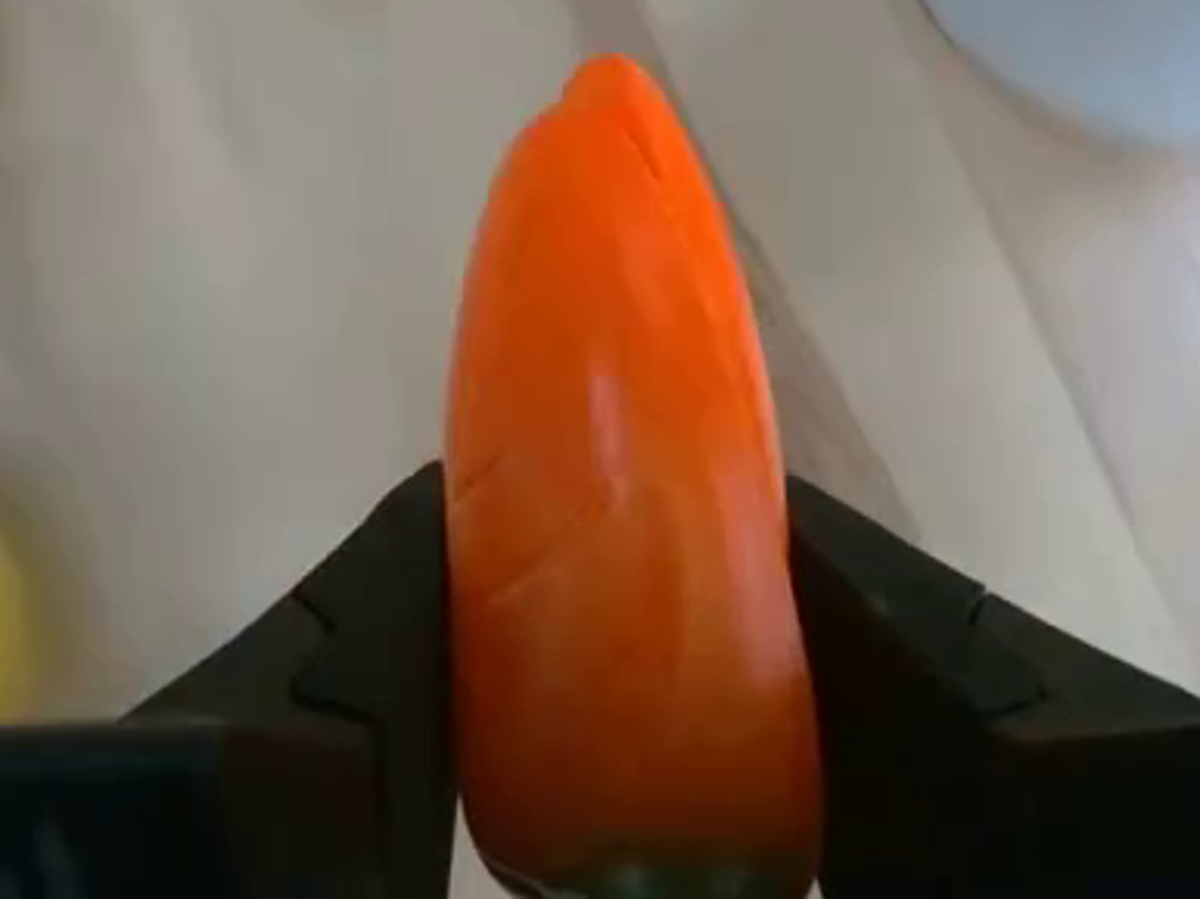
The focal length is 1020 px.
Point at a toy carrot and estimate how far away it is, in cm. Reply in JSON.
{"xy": [638, 748], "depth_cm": 6.9}
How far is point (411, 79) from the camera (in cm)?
17.6
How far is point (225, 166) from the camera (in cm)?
16.9
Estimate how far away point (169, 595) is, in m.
0.15
